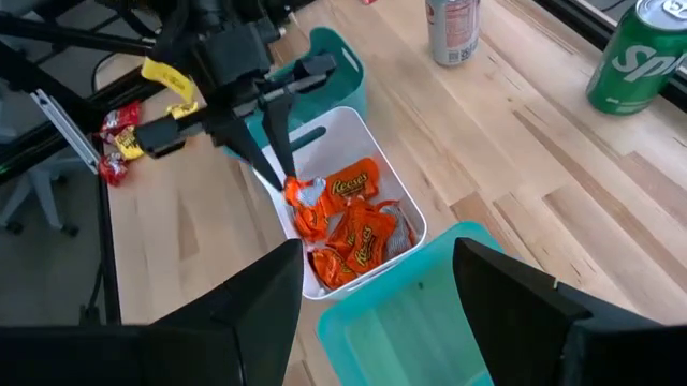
Q: How far does the surface at <72, 60> lie from the point of view of this shot?
1. 136.0 centimetres
2. 237.8 centimetres
3. 77.8 centimetres
A: 2. 237.8 centimetres
Q: Taking depth into account, what's the distance between the surface at <52, 105> and the surface at <643, 61>?
1. 80.7 centimetres
2. 165.5 centimetres
3. 115.5 centimetres
4. 56.3 centimetres
A: 1. 80.7 centimetres
Q: Which one's nearer, the surface at <405, 180> or the surface at <253, 346>?
1. the surface at <253, 346>
2. the surface at <405, 180>
A: 1. the surface at <253, 346>
